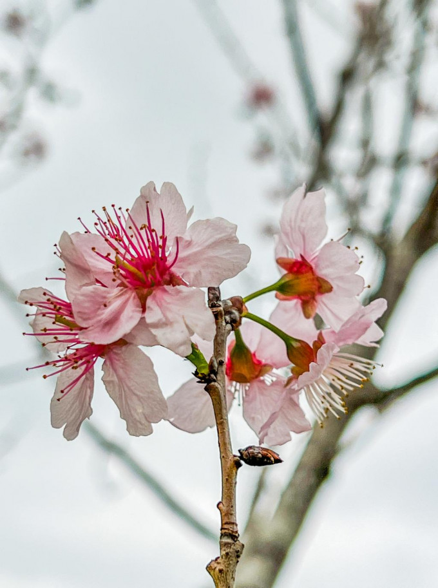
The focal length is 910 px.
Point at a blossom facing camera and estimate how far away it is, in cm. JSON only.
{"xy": [149, 272], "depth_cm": 14.4}
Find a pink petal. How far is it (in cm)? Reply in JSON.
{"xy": [134, 388], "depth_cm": 13.9}
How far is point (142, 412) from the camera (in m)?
0.14
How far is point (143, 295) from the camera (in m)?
0.14
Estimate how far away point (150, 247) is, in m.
0.14
